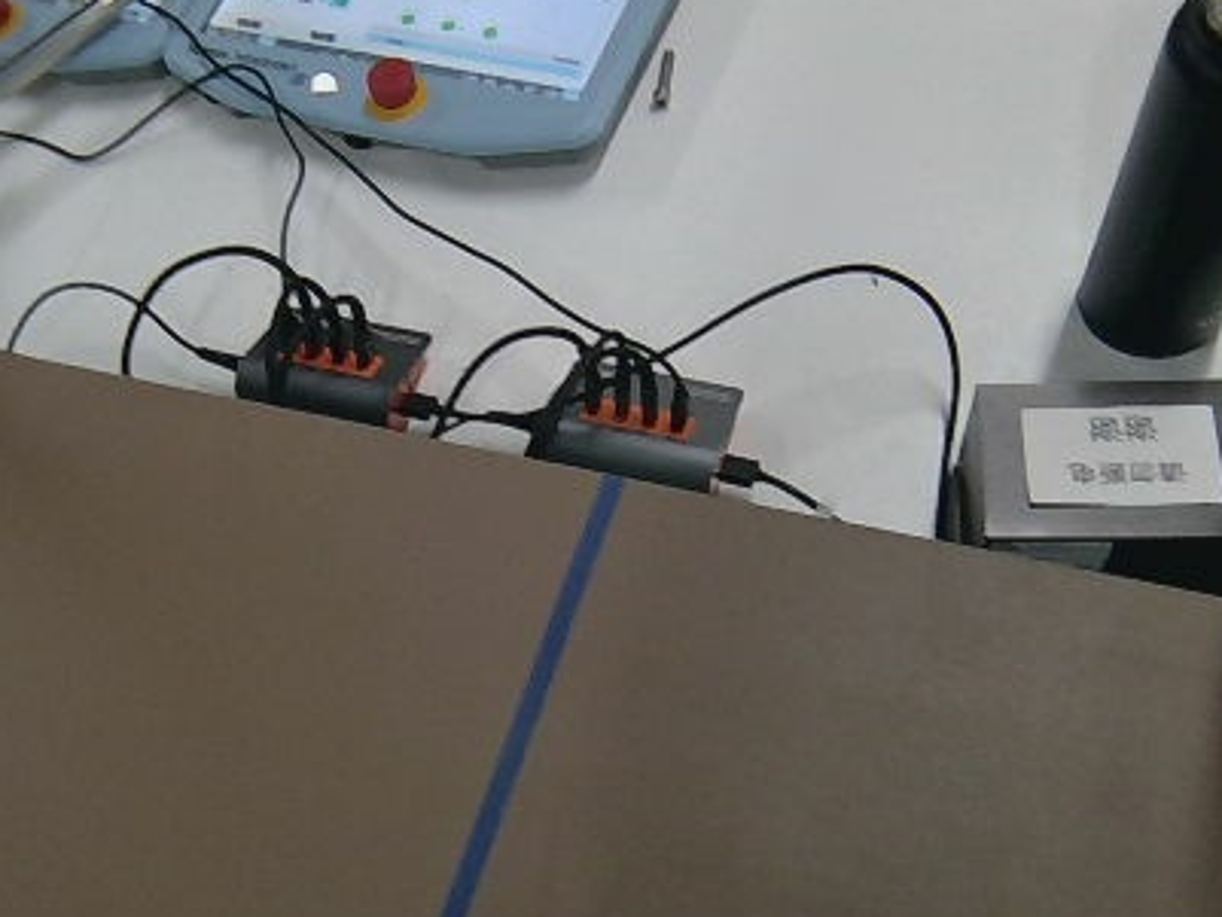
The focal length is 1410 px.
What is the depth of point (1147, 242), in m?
0.650
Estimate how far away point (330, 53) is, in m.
0.867
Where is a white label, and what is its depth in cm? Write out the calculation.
Pixel: (1089, 455)
Edges: (1025, 455), (1220, 455)
Apparent size = 1220 - 1025 = 195 px
Physical size ~ 8.0 cm
Distance = focal length * physical size / apparent size = 1410 * 8.0 / 195 = 57.8 cm
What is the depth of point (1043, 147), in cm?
77.4
